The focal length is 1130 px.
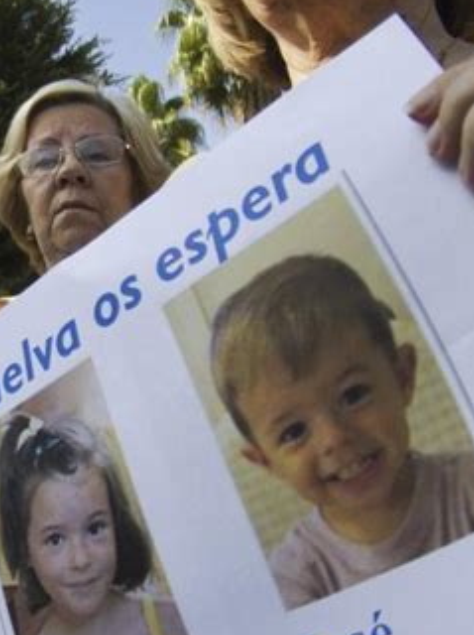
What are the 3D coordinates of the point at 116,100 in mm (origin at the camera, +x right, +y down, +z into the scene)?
(-244, -441, 2329)

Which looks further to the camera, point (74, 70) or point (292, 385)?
point (74, 70)

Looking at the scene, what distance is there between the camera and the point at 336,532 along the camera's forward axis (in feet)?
2.20

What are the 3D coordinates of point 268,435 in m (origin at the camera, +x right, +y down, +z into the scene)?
(0.02, 0.07, 0.70)

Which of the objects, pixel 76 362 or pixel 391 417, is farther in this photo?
pixel 76 362

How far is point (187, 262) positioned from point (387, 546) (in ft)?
0.75

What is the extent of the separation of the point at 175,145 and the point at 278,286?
24.3 metres

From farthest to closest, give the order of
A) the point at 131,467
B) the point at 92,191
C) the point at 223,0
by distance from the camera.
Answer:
the point at 92,191, the point at 223,0, the point at 131,467

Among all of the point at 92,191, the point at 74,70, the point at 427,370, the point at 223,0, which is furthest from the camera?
the point at 74,70

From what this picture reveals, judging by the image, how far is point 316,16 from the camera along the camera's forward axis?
1001 millimetres

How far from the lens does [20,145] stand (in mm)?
2299

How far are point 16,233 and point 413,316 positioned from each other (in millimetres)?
1825

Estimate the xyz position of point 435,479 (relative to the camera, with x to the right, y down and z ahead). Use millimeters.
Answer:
(112, 91, 632)

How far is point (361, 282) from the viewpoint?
0.67m

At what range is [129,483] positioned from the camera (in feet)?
2.52

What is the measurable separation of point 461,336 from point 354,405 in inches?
3.2

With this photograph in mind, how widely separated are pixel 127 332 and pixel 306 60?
408 millimetres

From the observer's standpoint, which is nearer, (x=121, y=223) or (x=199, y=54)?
(x=121, y=223)

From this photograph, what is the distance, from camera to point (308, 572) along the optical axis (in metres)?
0.68

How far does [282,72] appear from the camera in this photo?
1.29 m

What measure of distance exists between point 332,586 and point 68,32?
753 inches

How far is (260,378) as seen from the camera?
27.7 inches

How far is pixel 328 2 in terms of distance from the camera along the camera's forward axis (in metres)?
0.99
